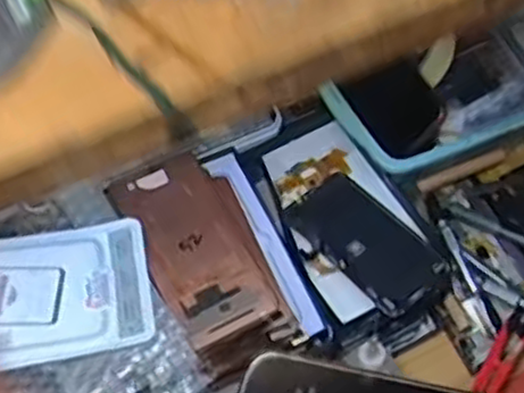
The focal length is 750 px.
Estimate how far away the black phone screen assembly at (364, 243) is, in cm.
60.5
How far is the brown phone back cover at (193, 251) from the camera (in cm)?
55.2
